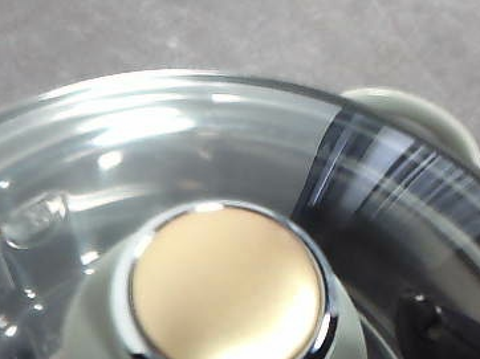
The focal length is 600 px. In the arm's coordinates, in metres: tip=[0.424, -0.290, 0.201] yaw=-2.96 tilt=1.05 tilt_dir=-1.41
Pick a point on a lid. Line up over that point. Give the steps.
Lid: pixel (11, 212)
Where the gripper would land: (196, 311)
Error right in the image: about -0.066 m
Error up in the image: about 0.069 m
Image right, in the arm's axes = (cos(yaw), sin(yaw)) = (cos(-2.96), sin(-2.96)) = (-0.984, -0.181)
Image up, in the arm's axes = (-sin(yaw), cos(yaw)) = (0.181, -0.984)
Move = error right * image right + error up * image up = -0.066 * (-0.984, -0.181) + 0.069 * (0.181, -0.984) = (0.077, -0.056) m
Goal = tip + move = (0.424, -0.290) + (0.077, -0.056) = (0.501, -0.346) m
Length of the move = sqrt(0.077^2 + (-0.056)^2) = 0.095 m
Lined up before moving (within 0.02 m)? 0.095 >= 0.02, so no
